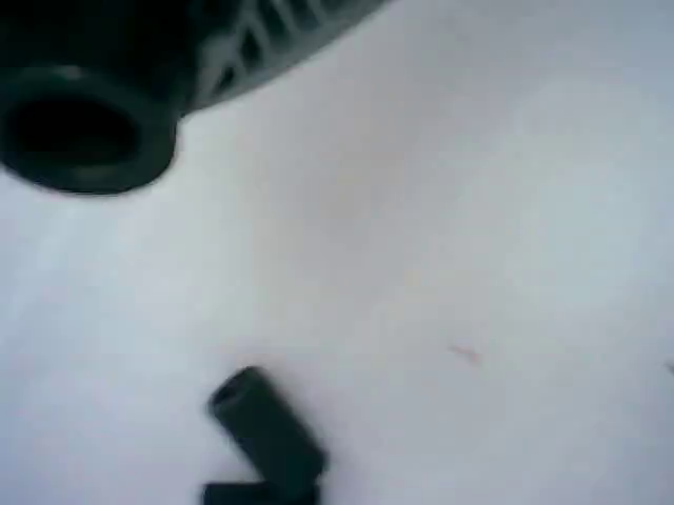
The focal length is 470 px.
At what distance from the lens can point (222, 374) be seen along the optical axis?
0.254 meters

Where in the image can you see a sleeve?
(85,130)

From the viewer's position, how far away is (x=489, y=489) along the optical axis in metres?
0.246

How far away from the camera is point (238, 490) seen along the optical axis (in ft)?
0.748

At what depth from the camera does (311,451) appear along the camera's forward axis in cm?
23.4

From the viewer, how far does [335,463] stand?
0.241m

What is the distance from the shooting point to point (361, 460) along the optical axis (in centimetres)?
24.4
